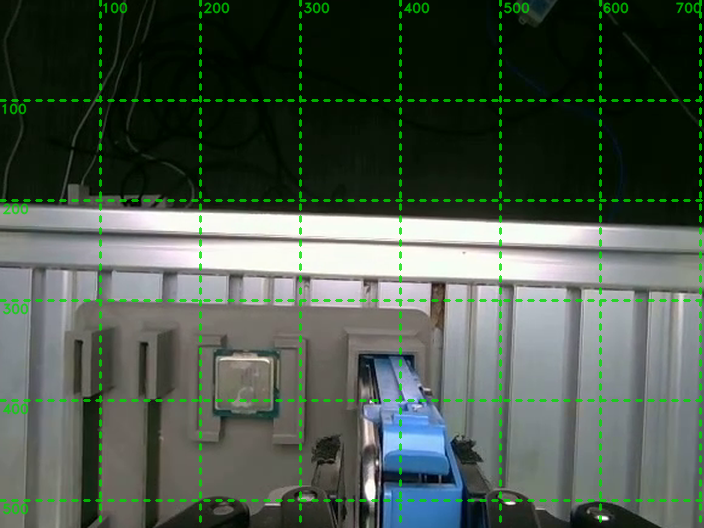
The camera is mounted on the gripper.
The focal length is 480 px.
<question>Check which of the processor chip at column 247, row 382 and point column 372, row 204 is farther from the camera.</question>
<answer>The farther one is point column 372, row 204.</answer>
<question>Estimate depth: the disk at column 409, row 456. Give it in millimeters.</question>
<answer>Somewhere near 126 millimetres.</answer>
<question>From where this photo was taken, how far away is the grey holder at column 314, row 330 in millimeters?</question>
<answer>275 millimetres from the camera.</answer>
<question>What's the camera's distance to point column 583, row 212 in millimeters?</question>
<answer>Estimated at 1113 millimetres.</answer>
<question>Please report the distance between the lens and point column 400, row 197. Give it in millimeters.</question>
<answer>1109 millimetres.</answer>
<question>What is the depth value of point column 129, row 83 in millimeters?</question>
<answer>Point column 129, row 83 sits about 1129 millimetres away.</answer>
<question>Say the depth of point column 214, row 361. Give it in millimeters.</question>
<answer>Roughly 267 millimetres from the viewpoint.</answer>
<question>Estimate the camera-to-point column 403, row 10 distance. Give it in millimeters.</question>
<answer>Close to 1100 millimetres.</answer>
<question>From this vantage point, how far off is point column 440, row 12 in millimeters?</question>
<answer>Depth: 1100 millimetres.</answer>
